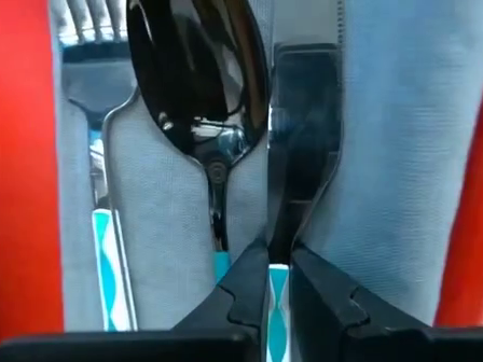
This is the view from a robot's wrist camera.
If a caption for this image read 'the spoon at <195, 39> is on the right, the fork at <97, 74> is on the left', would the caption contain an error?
no
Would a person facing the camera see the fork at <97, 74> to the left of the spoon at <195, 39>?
no
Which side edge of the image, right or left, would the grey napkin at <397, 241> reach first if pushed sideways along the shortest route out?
right
